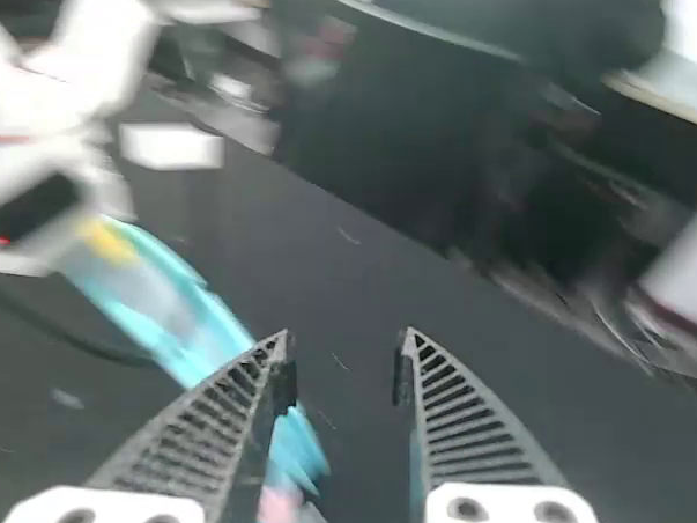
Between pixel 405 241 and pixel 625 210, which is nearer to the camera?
pixel 405 241

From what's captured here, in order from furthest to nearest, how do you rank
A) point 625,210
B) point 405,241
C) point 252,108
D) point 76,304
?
1. point 252,108
2. point 625,210
3. point 405,241
4. point 76,304

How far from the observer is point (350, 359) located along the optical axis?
0.436 m

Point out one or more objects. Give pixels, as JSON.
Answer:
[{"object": "pouch", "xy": [158, 299]}]

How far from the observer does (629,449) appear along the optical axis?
0.423 meters

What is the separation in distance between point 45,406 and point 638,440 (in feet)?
1.474

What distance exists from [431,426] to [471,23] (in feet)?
2.509

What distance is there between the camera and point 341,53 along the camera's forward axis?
0.794 m

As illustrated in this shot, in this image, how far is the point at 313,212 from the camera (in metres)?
0.570

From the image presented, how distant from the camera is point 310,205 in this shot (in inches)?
22.75

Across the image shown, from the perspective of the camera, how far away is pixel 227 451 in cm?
8.8

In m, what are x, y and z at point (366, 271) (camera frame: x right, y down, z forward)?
(0.018, 0.010, 0.517)

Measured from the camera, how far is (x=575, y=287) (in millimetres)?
1575

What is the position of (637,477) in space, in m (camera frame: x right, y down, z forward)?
(0.219, 0.163, 0.406)

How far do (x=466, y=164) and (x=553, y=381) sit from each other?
0.432m

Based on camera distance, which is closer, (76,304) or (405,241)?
(76,304)

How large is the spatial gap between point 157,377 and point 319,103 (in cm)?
59.1

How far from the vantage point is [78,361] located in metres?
0.389
